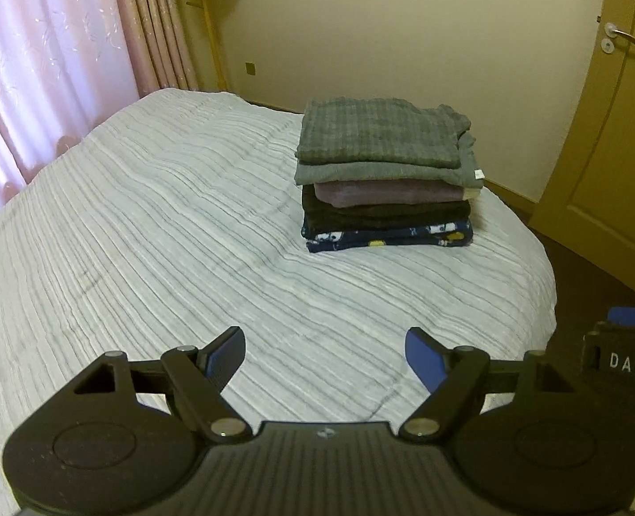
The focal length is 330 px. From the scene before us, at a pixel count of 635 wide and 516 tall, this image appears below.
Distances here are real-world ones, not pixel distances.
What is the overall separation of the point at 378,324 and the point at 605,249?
140.2 centimetres

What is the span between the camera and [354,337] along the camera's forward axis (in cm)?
47.1

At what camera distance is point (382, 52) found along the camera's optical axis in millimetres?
1366

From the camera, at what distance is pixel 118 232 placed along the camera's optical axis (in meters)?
0.644

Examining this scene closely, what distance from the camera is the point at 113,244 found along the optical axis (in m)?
0.624

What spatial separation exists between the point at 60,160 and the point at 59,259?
1.840ft

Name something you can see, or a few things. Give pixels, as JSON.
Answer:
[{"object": "closed door", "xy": [620, 155]}]

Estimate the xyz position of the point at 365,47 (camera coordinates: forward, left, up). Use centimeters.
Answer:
(139.8, -23.2, 104.9)

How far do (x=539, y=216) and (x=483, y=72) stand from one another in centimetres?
71.0

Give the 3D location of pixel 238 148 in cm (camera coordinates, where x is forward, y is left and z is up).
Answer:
(77.5, 19.7, 27.0)

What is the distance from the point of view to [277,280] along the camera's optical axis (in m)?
0.541

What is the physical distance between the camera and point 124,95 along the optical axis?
1.444 meters

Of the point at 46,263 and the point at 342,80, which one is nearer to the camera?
the point at 46,263

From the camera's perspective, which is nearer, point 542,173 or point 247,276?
point 247,276

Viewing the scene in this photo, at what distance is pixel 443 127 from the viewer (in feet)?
1.750

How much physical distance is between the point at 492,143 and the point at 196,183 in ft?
4.388

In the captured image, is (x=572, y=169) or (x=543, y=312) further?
(x=572, y=169)

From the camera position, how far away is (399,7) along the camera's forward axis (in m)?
1.138
